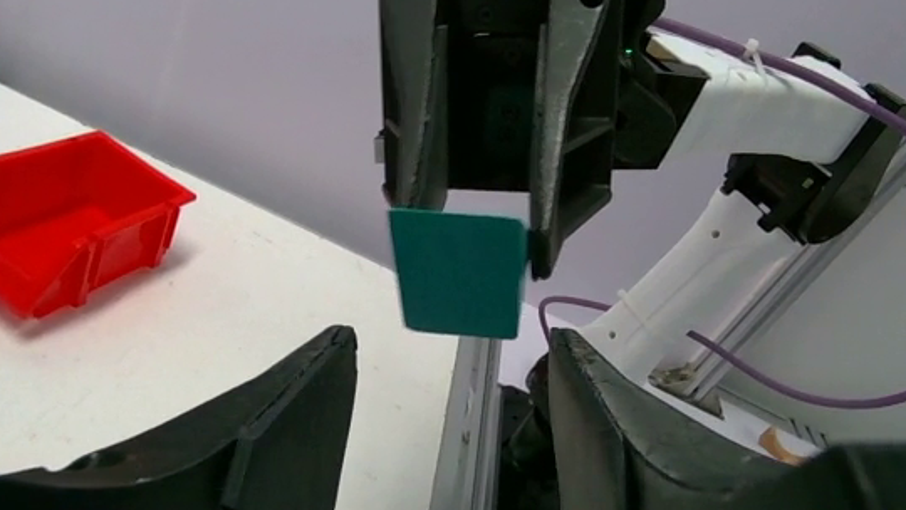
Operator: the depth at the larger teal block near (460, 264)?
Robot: 5.1 inches
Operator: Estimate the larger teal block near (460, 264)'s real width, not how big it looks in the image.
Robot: 1.0 inches
